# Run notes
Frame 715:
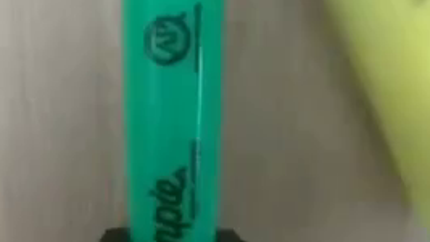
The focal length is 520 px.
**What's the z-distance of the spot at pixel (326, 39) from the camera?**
10.2 cm

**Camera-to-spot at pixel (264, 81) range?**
10.0 cm

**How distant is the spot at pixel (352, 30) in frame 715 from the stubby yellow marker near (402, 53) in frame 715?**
0.9 cm

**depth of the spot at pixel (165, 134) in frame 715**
8.4 cm

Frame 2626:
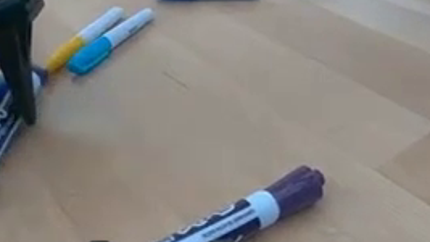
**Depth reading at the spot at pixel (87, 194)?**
28.8 cm

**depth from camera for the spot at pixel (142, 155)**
30.8 cm

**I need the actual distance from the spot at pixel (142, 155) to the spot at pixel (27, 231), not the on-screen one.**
8.0 cm

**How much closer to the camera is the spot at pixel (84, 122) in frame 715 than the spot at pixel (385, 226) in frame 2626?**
15.9 cm

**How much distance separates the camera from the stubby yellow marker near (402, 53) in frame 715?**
10.0 cm

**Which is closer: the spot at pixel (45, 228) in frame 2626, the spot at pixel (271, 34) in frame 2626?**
The spot at pixel (45, 228) in frame 2626

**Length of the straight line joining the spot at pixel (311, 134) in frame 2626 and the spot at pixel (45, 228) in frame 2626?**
15.6 cm

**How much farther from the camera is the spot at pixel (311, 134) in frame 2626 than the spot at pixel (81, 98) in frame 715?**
21.3 cm

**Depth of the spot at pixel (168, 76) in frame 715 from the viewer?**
8.3 cm

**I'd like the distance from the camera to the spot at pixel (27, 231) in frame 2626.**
27.0 cm

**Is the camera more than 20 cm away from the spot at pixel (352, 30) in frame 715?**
No

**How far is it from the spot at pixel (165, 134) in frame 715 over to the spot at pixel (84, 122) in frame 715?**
1.9 cm

